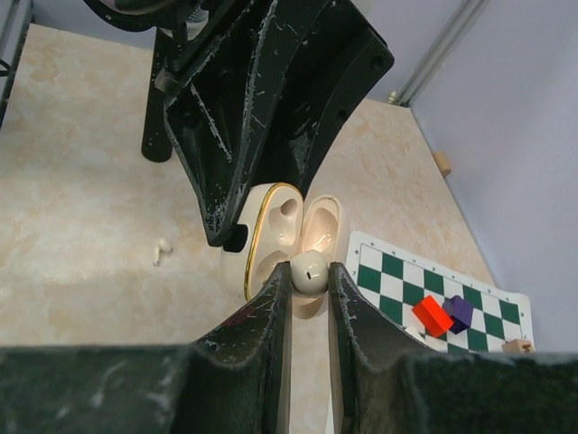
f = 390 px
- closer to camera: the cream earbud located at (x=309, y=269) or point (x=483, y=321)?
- The cream earbud located at (x=309, y=269).
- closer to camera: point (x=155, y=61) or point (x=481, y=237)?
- Point (x=155, y=61).
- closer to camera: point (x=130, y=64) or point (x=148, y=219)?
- Point (x=148, y=219).
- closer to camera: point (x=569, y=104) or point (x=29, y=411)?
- Point (x=29, y=411).
